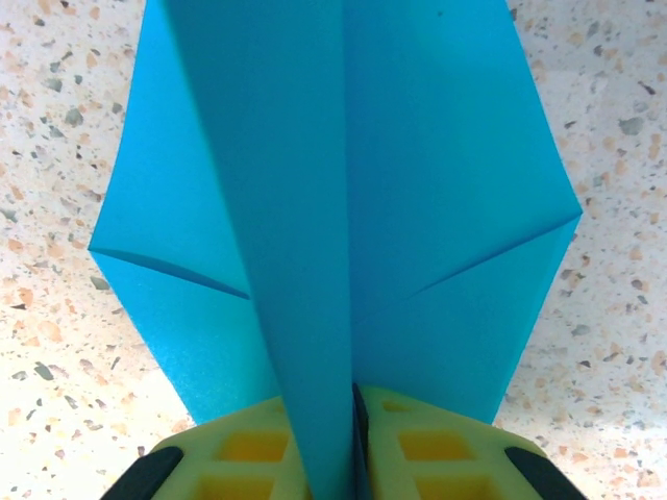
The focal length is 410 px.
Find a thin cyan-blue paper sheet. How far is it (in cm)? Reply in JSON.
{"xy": [403, 150], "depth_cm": 8.0}
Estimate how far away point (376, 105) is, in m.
0.078
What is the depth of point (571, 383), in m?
0.091
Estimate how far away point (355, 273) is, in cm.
8.5
